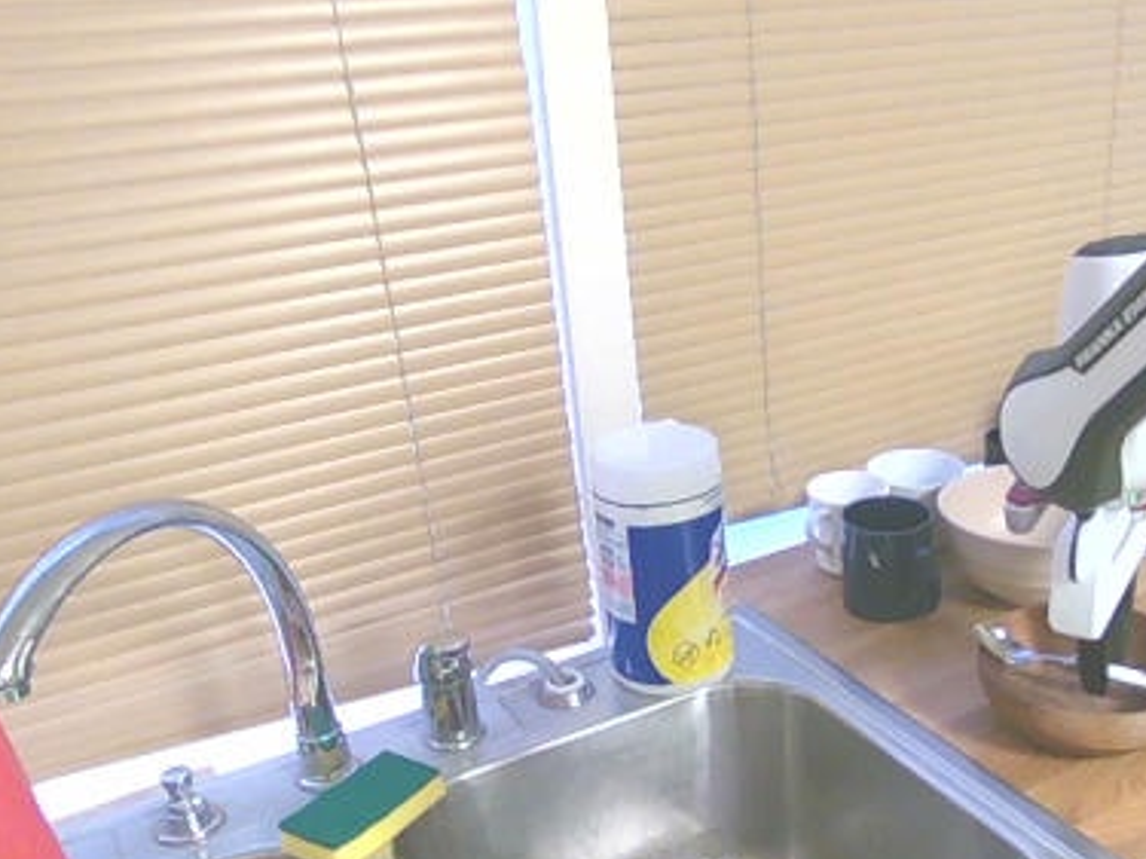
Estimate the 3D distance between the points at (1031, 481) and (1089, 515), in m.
0.105
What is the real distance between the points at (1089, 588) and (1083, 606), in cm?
1.5
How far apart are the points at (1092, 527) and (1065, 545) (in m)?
0.024
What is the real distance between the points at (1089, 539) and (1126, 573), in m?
0.081
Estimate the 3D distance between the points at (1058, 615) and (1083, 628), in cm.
1.8
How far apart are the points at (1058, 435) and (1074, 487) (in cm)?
3.3
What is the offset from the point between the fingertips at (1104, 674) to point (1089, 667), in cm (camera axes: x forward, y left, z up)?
-3.9, 2.4, 1.0
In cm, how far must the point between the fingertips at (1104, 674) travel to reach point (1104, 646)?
7.0
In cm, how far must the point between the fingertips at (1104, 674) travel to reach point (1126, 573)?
11.7
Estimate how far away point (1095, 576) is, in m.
0.806
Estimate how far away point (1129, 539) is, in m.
0.866
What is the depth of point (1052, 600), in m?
0.828
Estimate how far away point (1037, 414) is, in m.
0.701
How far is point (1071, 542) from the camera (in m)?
0.796
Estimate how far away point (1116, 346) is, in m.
0.636
